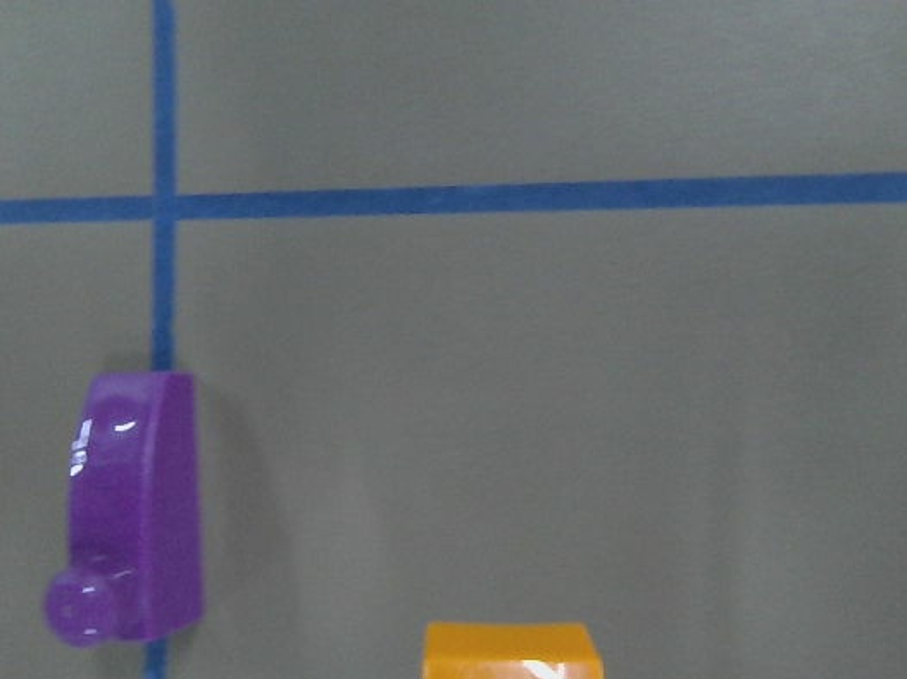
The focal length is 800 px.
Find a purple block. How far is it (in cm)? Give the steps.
Location: (128, 586)
Edges: (114, 374), (125, 639)
Size in the image = √((125 − 114)² + (639 − 374)²) = 265 px
Real size ≈ 9.5 cm
Distance = focal length × real size ÷ size in the image = 800 × 9.5 ÷ 265 = 28.7 cm
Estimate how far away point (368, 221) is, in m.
0.296
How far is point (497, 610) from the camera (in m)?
0.286
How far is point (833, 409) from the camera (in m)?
0.263
